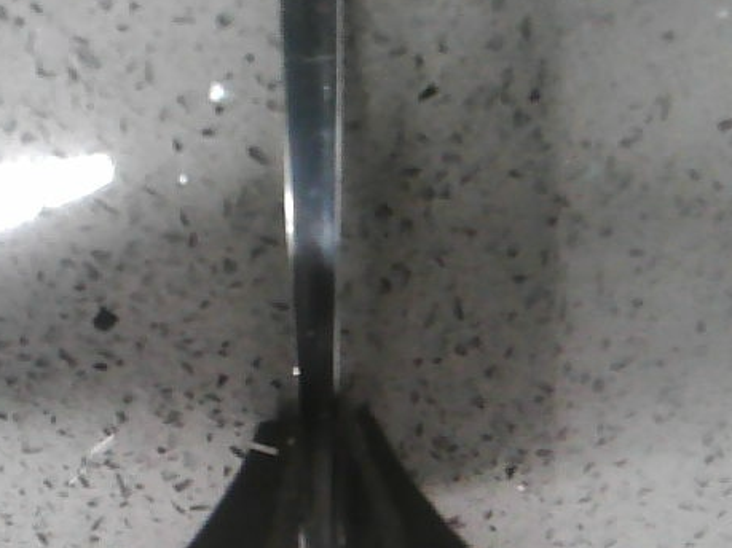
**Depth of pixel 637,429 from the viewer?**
Looks like 13.3 centimetres.

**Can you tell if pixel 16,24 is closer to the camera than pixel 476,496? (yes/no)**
Yes

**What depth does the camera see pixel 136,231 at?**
The depth is 10.6 centimetres.

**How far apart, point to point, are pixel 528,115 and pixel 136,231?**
Around 5.6 centimetres, point to point.

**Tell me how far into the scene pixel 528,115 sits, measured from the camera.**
It's about 11.0 centimetres away.

